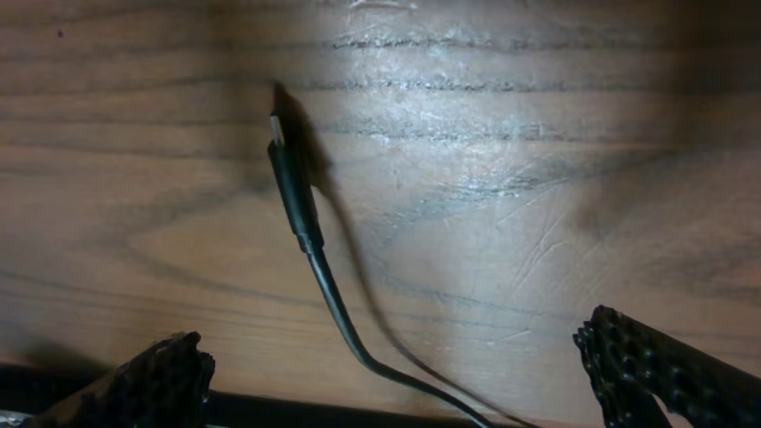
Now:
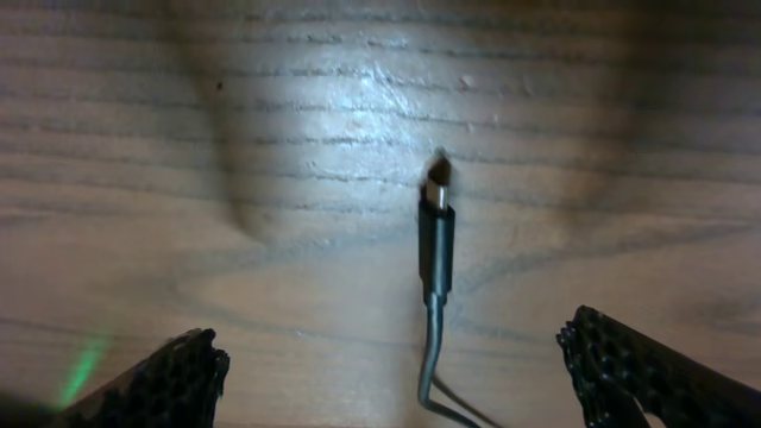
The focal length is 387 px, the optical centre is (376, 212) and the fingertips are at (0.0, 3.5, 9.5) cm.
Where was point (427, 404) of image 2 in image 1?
[393, 376]
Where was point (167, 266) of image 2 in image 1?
[109, 222]
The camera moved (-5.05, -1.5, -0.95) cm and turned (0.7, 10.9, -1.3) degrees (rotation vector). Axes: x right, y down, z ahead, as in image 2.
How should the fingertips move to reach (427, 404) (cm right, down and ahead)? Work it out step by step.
Match in image 1: (393, 376)
Lens distortion: small
Corrected for the turn = (393, 376) rotated by (-0.7, -10.9, 1.3) degrees = (315, 383)
Parallax in x = 315 - 427 = -112 px
Pixels from centre = 315 - 376 = -61 px
Depth = (focal length × move right - pixels from centre × move ahead) / parallax = (387 × (-5.05) - (-61) × (-0.95)) / (-112) = (-1954.35 - 57.95) / (-112) = -2012.3 / (-112) = 18.0 cm
Right of the camera = (x - centre x) × depth / focal length = (427 - 376) × 18.0 / 387 = 2.4 cm
Down from the camera = (y - centre y) × depth / focal length = (404 - 212) × 18.0 / 387 = 8.9 cm
Offset = (right, down, depth) - fingertips = (2.4, 8.9, 18.0) - (0.0, 3.5, 9.5) = (2.4, 5.4, 8.5) cm
Between the fingers? no
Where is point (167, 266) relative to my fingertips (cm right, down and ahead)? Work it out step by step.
Match in image 1: (109, 222)
Lens distortion: small
Corrected for the turn = (109, 222) rotated by (-0.7, -10.9, 1.3) degrees = (-18, 221)
Parallax in x = -18 - 167 = -185 px
Pixels from centre = -18 - 376 = -394 px
Depth = (focal length × move right - pixels from centre × move ahead) / parallax = (387 × (-5.05) - (-394) × (-0.95)) / (-185) = (-1954.35 - 374.3) / (-185) = -2328.65 / (-185) = 12.6 cm
Right of the camera = (x - centre x) × depth / focal length = (167 - 376) × 12.6 / 387 = -6.8 cm
Down from the camera = (y - centre y) × depth / focal length = (266 - 212) × 12.6 / 387 = 1.8 cm
Offset = (right, down, depth) - fingertips = (-6.8, 1.8, 12.6) - (0.0, 3.5, 9.5) = (-6.8, -1.7, 3.1) cm
Between the fingers? no
